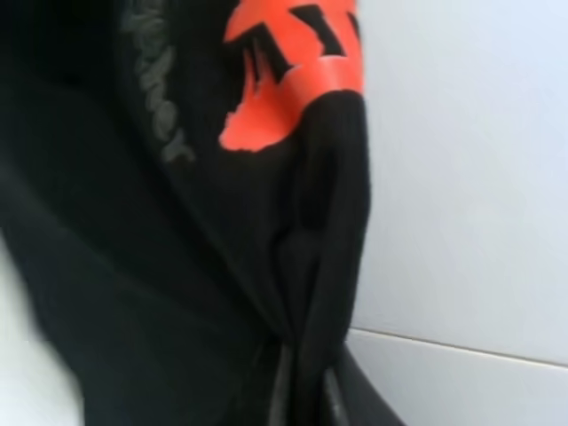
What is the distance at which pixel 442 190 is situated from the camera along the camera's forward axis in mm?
460

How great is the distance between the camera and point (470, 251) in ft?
1.562

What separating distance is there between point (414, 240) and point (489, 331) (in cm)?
11.2

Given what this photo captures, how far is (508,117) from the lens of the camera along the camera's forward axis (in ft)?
1.376

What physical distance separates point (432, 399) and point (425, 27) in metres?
0.371

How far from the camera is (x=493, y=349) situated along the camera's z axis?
1.668 ft

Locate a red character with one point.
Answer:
(293,89)

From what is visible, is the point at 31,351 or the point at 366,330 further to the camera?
the point at 366,330

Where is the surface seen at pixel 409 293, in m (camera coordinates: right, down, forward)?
(0.123, 0.074, 0.515)

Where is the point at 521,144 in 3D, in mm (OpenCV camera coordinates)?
(188, -57, 424)

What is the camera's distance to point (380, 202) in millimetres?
494

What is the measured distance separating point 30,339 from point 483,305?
0.376 meters

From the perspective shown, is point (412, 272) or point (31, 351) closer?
point (31, 351)

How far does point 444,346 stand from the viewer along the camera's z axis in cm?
51.9

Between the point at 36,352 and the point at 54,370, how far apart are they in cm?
1.6

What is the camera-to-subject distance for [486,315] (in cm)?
49.7

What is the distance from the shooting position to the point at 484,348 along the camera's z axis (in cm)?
51.1
